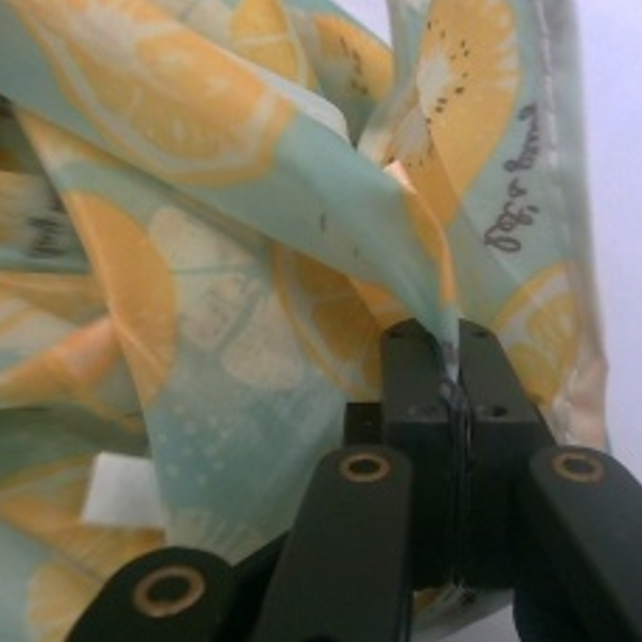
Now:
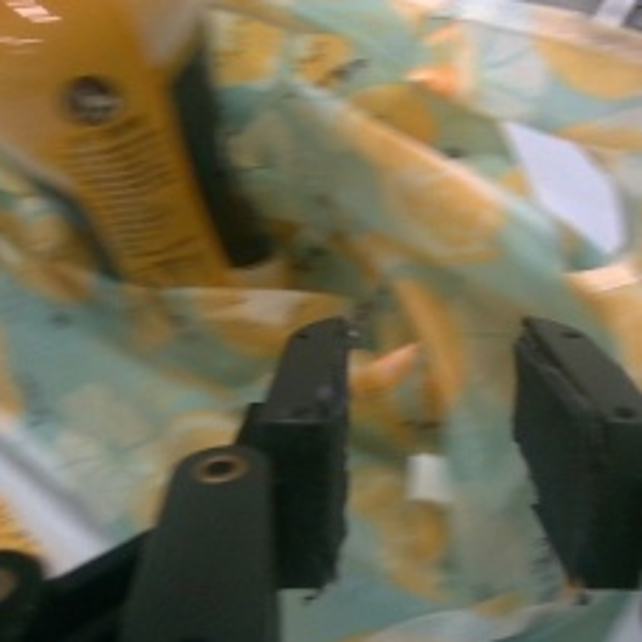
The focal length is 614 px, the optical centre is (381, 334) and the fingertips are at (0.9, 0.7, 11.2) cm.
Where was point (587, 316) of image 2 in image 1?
[325, 235]
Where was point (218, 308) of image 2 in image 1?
out of view
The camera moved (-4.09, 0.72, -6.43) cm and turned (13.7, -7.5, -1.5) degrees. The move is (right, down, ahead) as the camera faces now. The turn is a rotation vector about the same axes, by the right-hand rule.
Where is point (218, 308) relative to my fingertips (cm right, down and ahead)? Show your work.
Match in image 1: out of view, so can't triangulate
Estimated depth ≈ 17.3 cm
Right of the camera = (x − centre x) × depth ÷ focal length = (218 − 381) × 17.3 ÷ 614 = -4.6 cm
Down from the camera = (y − centre y) × depth ÷ focal length = (308 − 334) × 17.3 ÷ 614 = -0.7 cm
From the fingertips = (right, down, depth) − fingertips = (-4.6, -0.7, 17.3) − (0.9, 0.7, 11.2) = (-5.5, -1.4, 6.1) cm
Between the fingers? no
